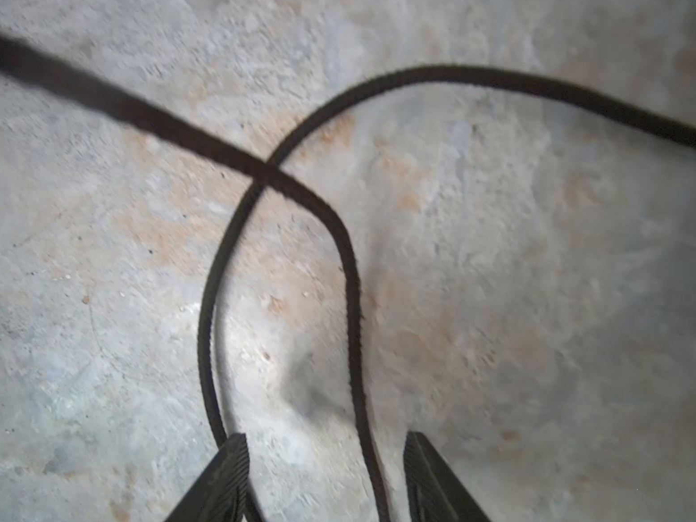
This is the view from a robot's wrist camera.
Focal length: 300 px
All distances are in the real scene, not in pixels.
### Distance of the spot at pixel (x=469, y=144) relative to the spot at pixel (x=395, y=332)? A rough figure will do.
Approximately 0.06 metres

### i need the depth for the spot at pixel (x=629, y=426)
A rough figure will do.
Approximately 0.10 metres

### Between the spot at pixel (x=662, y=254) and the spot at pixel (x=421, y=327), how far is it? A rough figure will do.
Approximately 0.07 metres

